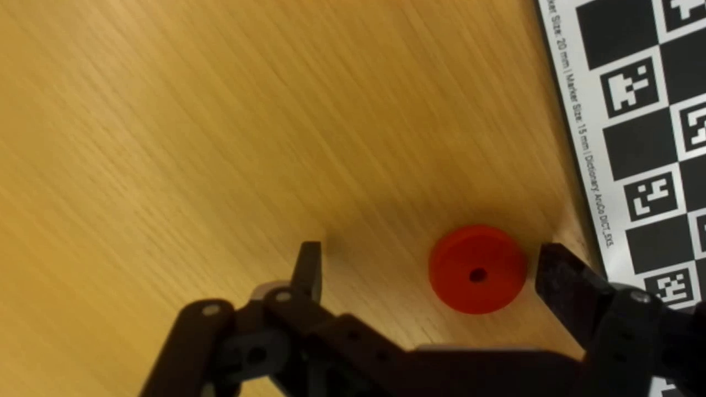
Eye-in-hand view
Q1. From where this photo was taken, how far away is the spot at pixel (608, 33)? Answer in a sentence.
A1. The spot at pixel (608, 33) has a depth from the camera of 0.126 meters.

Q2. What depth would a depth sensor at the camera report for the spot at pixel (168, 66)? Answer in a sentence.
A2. The photo places the spot at pixel (168, 66) at a depth of 0.147 meters.

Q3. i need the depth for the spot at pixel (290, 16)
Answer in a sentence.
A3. The spot at pixel (290, 16) has a depth from the camera of 0.138 meters.

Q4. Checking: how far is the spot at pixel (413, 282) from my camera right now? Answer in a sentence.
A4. The spot at pixel (413, 282) lies at roughly 0.169 meters from the camera.

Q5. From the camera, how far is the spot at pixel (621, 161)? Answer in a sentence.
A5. In camera coordinates, the spot at pixel (621, 161) has a depth of 0.139 meters.

